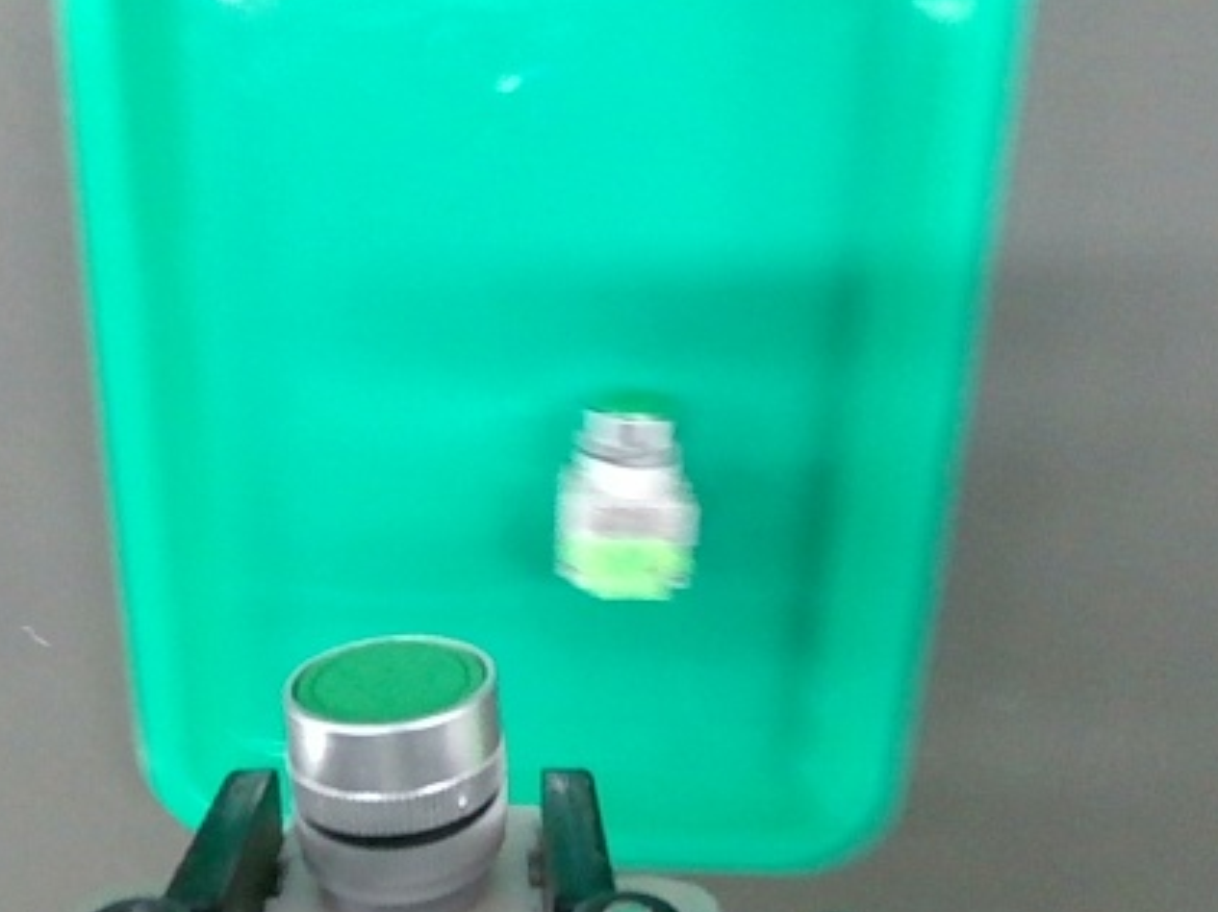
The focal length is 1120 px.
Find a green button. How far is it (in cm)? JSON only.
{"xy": [388, 679], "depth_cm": 13.8}
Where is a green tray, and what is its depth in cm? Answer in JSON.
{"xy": [477, 131], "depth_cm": 34.3}
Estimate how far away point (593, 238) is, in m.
0.352
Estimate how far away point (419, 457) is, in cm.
38.0
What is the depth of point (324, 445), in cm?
37.9
